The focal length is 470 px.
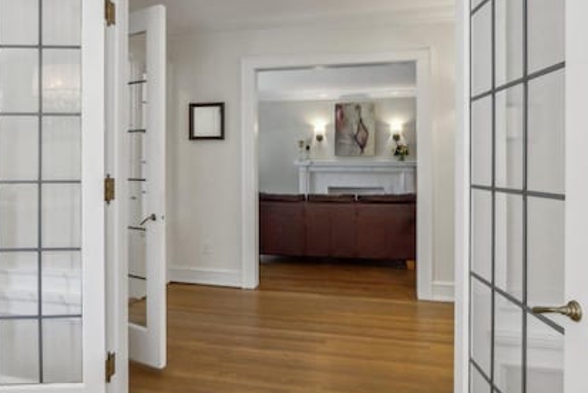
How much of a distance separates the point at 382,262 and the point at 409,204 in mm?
929

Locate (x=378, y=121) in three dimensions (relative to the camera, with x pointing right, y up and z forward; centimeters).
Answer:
(176, 159, 994)

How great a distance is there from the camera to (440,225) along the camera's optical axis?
4.37 metres

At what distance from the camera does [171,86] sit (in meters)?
4.97

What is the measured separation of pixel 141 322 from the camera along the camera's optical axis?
3.06 metres

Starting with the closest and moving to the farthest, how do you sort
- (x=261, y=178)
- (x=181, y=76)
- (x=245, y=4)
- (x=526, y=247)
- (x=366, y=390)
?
1. (x=526, y=247)
2. (x=366, y=390)
3. (x=245, y=4)
4. (x=181, y=76)
5. (x=261, y=178)

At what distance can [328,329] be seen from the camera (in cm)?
361

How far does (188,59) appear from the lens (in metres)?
4.90

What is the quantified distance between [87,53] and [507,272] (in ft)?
6.12

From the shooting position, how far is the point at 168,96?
195 inches

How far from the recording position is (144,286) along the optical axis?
299cm

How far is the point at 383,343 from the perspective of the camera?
3.32 metres

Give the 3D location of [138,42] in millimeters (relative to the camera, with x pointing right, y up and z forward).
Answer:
(-983, 978, 2902)

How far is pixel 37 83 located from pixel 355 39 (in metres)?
3.13

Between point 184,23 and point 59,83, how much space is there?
273 centimetres

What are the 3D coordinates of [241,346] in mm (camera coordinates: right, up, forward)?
(-360, -1008, 3270)

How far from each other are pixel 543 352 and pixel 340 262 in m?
4.73

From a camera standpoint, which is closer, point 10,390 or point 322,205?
point 10,390

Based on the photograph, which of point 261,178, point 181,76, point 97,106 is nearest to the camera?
point 97,106

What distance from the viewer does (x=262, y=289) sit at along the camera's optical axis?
4.75m

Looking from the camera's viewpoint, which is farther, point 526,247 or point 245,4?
point 245,4

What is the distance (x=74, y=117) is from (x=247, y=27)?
2.92 m

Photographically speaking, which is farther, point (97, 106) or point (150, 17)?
point (150, 17)
